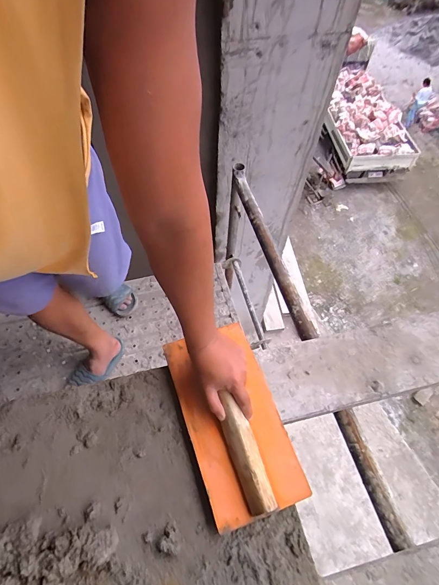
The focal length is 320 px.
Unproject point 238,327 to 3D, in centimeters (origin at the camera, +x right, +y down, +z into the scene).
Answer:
(3.9, 7.4, 67.3)

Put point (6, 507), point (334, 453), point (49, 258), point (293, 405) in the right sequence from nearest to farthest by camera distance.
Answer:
point (49, 258) → point (6, 507) → point (293, 405) → point (334, 453)

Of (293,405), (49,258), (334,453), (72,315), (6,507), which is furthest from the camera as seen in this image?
(334,453)

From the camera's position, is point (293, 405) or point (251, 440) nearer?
point (251, 440)

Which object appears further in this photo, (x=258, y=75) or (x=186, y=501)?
(x=258, y=75)

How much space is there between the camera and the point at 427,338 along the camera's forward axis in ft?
2.327

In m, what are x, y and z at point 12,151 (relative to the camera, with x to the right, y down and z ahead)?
(-0.160, -0.108, 0.246)

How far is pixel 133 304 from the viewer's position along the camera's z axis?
1.233m

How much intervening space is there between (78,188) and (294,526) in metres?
0.578

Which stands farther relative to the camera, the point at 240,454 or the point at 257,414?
the point at 257,414

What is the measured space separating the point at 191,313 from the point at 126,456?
0.294 metres

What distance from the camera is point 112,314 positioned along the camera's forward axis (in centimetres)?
123.0

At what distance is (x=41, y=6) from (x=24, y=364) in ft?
3.786

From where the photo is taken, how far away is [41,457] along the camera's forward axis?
543 mm

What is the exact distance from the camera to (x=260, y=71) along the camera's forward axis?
0.935 m

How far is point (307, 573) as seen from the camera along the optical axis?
477mm

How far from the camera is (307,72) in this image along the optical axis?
964mm

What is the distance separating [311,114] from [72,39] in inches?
42.42

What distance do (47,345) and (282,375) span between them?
2.948 feet

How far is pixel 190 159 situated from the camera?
0.316 meters

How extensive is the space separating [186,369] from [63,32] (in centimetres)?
51.9

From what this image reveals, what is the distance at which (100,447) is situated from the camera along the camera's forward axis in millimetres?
556

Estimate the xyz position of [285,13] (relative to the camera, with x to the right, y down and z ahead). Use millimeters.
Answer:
(172, -728, 831)
